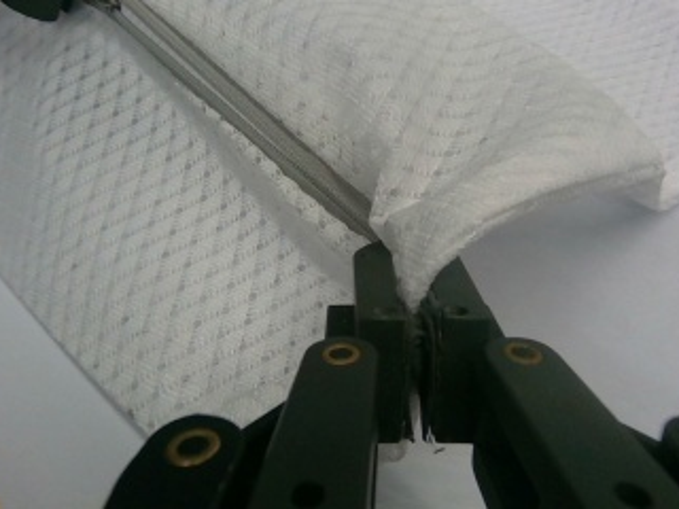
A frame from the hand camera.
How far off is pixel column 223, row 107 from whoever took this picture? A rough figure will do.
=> Somewhere near 6 in.
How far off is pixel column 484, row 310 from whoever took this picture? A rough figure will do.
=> Somewhere near 3 in.
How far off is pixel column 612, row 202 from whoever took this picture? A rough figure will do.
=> Somewhere near 6 in.
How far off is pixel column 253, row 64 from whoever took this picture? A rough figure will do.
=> Somewhere near 6 in.
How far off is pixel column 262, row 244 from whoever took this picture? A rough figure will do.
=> Somewhere near 5 in.
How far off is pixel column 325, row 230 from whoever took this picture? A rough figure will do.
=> Somewhere near 5 in.
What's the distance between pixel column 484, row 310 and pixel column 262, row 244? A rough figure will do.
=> ~3 in
